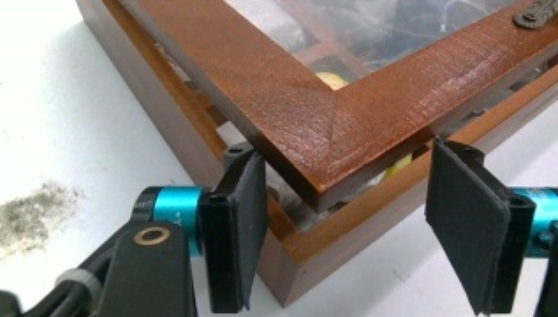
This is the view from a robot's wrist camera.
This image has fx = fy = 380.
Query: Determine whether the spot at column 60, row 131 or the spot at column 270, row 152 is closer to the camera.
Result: spot at column 270, row 152
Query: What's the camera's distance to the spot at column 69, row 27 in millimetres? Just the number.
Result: 225
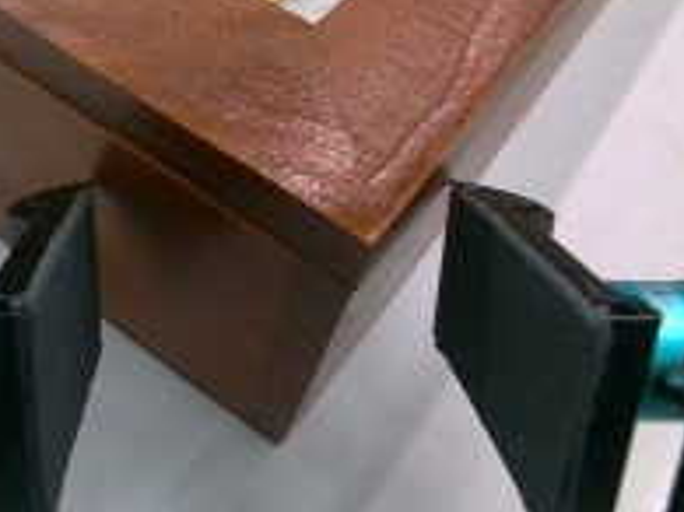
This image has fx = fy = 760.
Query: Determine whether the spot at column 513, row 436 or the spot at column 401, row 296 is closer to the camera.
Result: spot at column 513, row 436
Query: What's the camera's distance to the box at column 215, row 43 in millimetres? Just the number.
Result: 89
